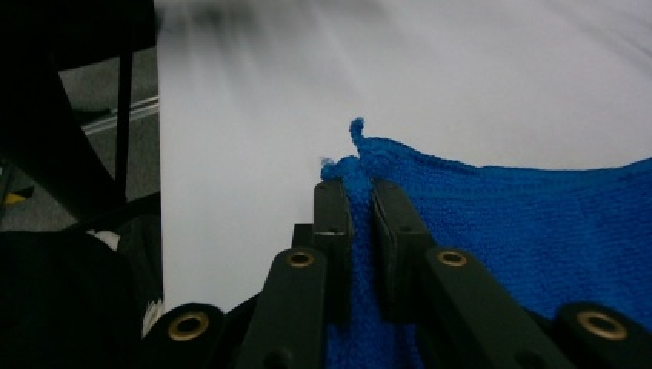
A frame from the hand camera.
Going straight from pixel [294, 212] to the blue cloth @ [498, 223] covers 3.5 inches.
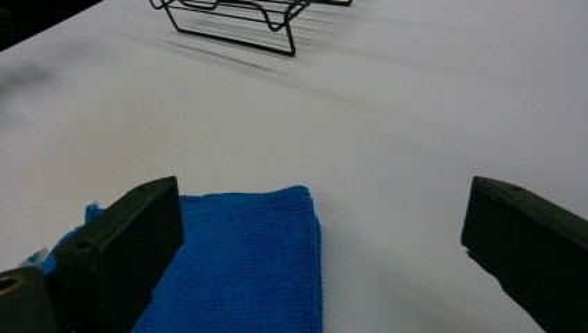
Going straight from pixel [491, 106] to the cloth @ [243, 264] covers 7.4 inches.
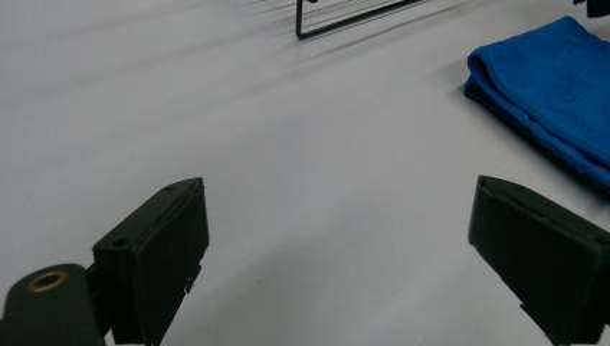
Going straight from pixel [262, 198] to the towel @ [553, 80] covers 8.9 inches.
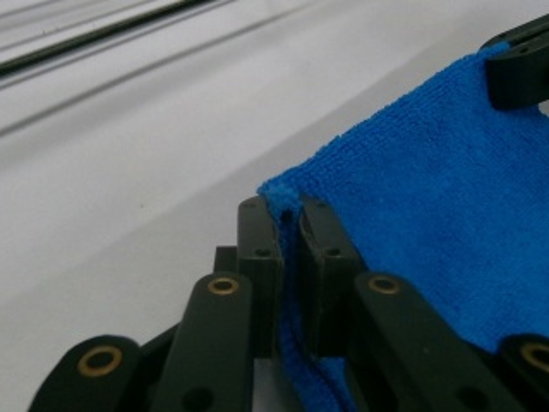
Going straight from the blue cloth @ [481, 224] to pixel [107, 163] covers 5.3 inches.
